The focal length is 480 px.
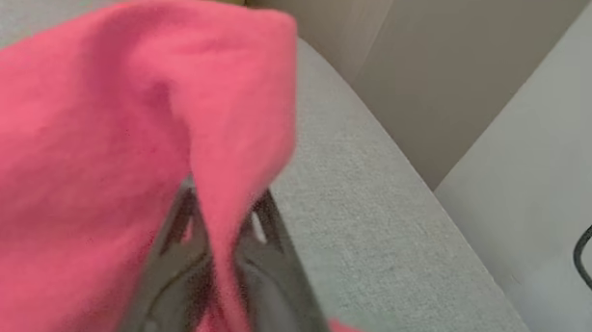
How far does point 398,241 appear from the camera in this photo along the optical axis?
0.24 m

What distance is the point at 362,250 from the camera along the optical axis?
22.9cm

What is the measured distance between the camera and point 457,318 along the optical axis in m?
0.22

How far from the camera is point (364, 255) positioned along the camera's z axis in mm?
227

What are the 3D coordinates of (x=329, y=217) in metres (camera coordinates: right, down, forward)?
(0.015, 0.024, 0.236)

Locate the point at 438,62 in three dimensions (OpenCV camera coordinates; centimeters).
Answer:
(11.4, -8.5, 40.6)

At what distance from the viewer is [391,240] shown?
0.24 m

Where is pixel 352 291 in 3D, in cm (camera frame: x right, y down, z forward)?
(2.3, 5.3, 21.0)

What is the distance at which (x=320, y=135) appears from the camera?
0.28m

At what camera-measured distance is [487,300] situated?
233mm

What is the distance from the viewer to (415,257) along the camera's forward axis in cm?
23.8

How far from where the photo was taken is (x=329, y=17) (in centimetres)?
40.6
